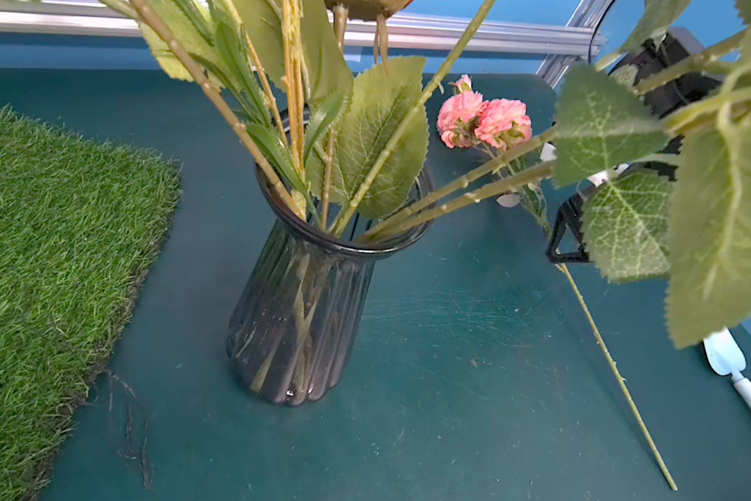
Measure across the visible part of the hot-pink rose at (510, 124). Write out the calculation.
True span ≈ 6.8 cm
Opposite edges: (478, 121), (530, 126)
Apparent span = √((530 − 478)² + (126 − 121)²) = 52 px
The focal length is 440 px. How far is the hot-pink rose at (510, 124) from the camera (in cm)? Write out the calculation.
Distance from the camera = focal length × true span ÷ apparent span = 440 × 6.8 ÷ 52 = 57.5 cm
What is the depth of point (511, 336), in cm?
47.8
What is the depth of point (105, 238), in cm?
37.5
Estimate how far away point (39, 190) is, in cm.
37.7
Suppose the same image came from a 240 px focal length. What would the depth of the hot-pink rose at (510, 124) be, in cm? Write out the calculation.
Distance from the camera = focal length × true span ÷ apparent span = 240 × 6.8 ÷ 52 = 31.4 cm
